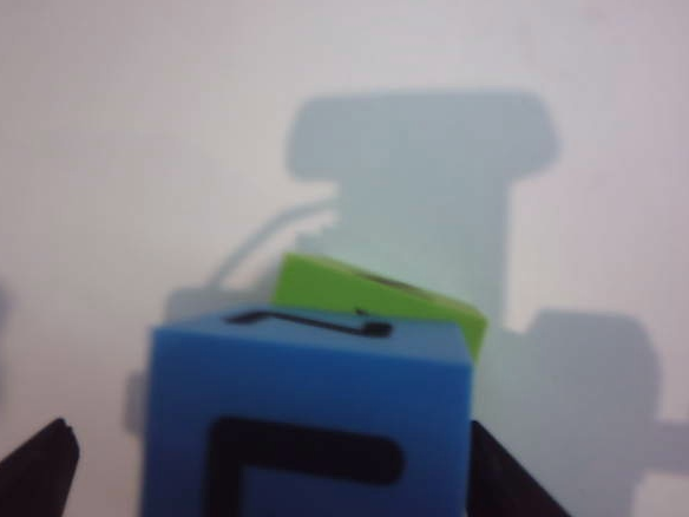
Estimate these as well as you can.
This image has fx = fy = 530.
Scanning this photo from top to bottom, which do you reach first, the blue block at (303, 424) or the green block at (385, 298)?

the green block

To bring the camera into contact with one of the blue block at (303, 424) or the green block at (385, 298), which needs less travel?

the blue block

Starting at the camera, which would the arm touch after the shorter straight move, the blue block at (303, 424) or the green block at (385, 298)?

the blue block

In a y-up frame laid over the photo, is the y component of the offset vector from the blue block at (303, 424) toward the green block at (385, 298) positive or negative?

positive

